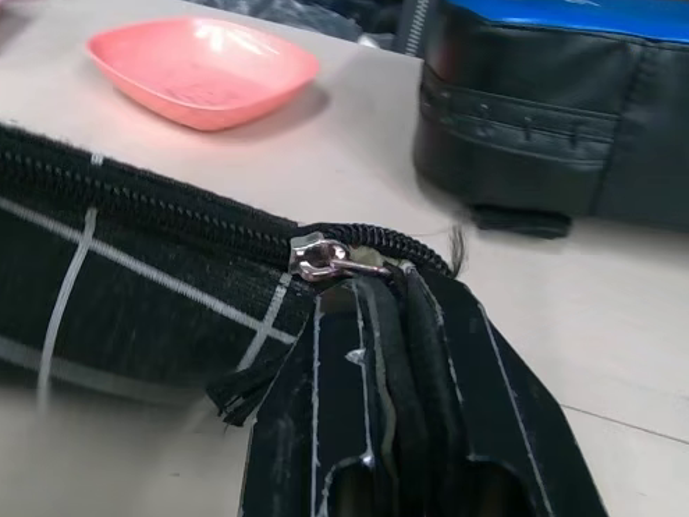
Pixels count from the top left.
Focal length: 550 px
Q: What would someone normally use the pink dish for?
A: It's normally used for holding small items or food.
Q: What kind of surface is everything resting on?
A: A pale, off-white tabletop
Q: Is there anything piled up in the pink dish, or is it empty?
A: It looks empty
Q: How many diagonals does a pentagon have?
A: Five
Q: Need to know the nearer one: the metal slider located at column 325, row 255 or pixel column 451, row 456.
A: Pixel column 451, row 456.
